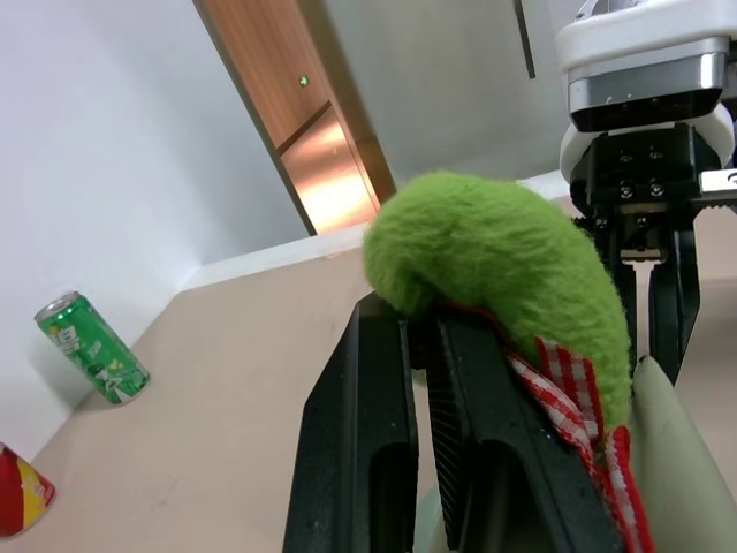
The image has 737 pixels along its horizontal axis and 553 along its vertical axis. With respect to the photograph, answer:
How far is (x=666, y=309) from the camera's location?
17.1cm

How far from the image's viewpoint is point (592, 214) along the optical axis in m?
0.20

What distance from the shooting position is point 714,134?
0.17 m

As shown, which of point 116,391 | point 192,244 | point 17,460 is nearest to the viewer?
point 17,460

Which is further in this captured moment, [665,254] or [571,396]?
[665,254]

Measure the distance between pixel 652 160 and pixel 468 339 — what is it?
0.14 meters

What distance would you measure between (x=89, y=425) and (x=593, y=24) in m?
0.63

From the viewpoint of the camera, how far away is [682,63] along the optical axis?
140 mm

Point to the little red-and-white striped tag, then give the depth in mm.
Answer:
(567, 398), 65 mm

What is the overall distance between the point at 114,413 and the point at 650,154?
59.7 cm

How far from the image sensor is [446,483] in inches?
2.66

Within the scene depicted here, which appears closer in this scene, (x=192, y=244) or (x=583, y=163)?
(x=583, y=163)

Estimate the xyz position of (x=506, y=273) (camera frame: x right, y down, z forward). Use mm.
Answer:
(21, -1, 71)

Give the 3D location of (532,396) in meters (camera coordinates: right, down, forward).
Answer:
(0.023, 0.017, 0.065)

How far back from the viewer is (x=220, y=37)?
41.69 inches

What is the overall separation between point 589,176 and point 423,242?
142 mm

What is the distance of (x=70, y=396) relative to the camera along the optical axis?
23.08 inches

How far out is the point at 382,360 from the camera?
6.9 centimetres
